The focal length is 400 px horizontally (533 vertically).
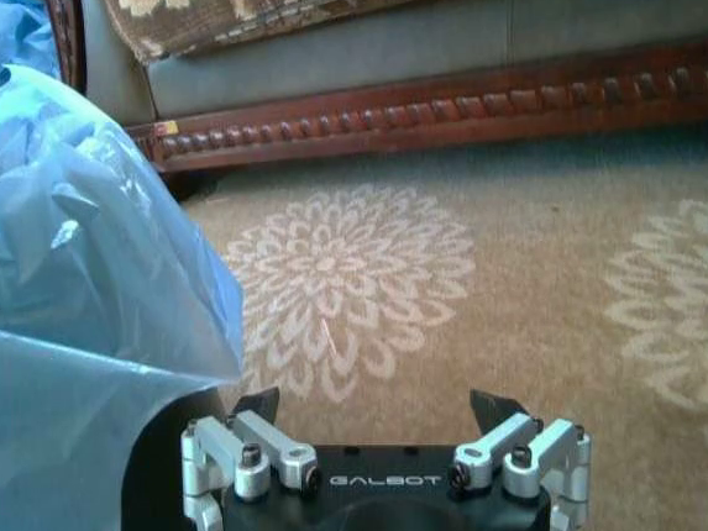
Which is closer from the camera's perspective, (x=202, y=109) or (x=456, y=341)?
(x=456, y=341)

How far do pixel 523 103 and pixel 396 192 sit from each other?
251 millimetres

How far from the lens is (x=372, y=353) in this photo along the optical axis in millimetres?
479

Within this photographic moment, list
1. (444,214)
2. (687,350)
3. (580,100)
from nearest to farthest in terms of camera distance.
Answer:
(687,350), (580,100), (444,214)

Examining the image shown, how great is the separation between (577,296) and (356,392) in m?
0.272

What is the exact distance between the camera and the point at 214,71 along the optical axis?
73.4 centimetres

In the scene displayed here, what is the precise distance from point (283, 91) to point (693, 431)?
65.0cm

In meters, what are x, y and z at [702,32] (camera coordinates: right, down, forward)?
(0.445, -0.223, 0.517)

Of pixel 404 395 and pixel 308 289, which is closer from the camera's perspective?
pixel 404 395

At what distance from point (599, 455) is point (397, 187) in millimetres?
513

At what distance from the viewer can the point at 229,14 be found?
0.600 meters

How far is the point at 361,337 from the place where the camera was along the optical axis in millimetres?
502

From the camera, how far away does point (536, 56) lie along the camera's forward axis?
22.78 inches

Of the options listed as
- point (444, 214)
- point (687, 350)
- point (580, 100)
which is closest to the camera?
point (687, 350)

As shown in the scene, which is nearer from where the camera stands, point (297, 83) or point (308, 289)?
point (308, 289)

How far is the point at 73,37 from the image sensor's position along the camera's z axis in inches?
30.96

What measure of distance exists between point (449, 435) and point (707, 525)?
187 mm

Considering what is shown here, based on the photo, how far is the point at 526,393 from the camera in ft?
1.298

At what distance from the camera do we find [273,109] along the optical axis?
723 millimetres

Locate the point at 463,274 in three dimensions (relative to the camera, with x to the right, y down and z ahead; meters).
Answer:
(0.149, 0.010, 0.548)

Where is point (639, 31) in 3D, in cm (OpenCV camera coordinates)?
(37.8, -23.2, 53.4)

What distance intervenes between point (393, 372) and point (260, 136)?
0.460m

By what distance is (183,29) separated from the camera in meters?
0.635
